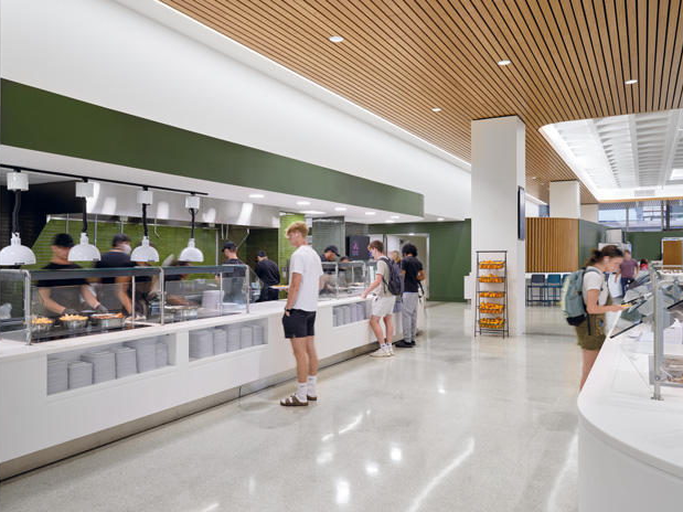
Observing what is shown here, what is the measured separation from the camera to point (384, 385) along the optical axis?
545 cm

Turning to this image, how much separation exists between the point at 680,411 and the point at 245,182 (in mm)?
4626

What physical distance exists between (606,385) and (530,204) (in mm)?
21310

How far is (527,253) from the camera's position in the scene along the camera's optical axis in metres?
12.8

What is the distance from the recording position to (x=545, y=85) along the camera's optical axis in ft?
24.0

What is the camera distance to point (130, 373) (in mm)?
3868

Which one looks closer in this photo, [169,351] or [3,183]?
[169,351]

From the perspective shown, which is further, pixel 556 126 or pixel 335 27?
pixel 556 126

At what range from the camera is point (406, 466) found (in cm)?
337

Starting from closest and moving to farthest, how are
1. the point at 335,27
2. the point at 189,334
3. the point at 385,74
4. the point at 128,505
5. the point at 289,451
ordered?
the point at 128,505 < the point at 289,451 < the point at 189,334 < the point at 335,27 < the point at 385,74

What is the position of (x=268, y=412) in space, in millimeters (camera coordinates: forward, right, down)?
(4543, -656, 1407)

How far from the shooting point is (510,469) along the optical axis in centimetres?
332

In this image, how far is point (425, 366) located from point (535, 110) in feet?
16.6

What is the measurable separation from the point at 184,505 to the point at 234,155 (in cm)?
373

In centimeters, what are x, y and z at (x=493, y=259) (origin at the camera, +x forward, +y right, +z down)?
(899, 272, 7)

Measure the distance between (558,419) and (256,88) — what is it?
5.38 meters

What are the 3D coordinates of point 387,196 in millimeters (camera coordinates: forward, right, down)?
(9222, 849, -1082)

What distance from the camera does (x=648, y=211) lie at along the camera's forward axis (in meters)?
22.2

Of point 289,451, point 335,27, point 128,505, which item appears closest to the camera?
point 128,505

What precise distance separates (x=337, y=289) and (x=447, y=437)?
10.3ft

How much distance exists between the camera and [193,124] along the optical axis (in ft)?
19.2

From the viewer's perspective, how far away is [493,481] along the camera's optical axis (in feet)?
10.3

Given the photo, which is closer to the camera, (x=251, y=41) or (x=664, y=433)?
(x=664, y=433)
